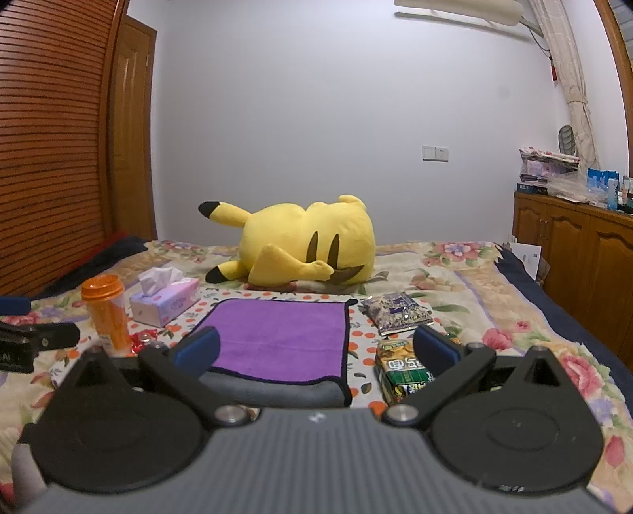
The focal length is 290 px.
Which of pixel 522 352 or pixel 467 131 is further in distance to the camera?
pixel 467 131

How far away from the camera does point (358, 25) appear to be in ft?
4.794

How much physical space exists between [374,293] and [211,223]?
1.560 meters

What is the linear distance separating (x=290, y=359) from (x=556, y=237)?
4.953ft

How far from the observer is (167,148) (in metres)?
1.852

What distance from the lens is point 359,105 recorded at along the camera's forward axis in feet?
5.357

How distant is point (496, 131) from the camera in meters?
1.529

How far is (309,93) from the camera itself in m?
1.647

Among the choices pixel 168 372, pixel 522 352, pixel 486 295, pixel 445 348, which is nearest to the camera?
pixel 168 372

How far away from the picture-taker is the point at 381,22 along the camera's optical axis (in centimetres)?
143.2

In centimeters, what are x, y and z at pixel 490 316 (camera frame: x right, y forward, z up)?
(40.2, 59.1, -13.1)

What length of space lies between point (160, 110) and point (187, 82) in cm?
30.1

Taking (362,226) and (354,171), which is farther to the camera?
(354,171)

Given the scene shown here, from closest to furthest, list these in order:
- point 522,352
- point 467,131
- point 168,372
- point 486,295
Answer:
point 168,372
point 522,352
point 486,295
point 467,131

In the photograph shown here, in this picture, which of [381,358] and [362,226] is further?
[362,226]

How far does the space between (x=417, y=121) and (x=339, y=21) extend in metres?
0.880

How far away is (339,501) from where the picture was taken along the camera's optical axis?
3.3 centimetres

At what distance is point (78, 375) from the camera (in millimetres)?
59

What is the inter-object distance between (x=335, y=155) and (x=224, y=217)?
1.132 m

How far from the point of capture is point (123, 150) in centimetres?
154.8

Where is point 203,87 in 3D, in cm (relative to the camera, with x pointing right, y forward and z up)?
(-81.0, 169.5, 122.3)

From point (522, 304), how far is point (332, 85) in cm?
163.5

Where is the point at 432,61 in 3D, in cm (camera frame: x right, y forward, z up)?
(74.2, 147.2, 129.1)
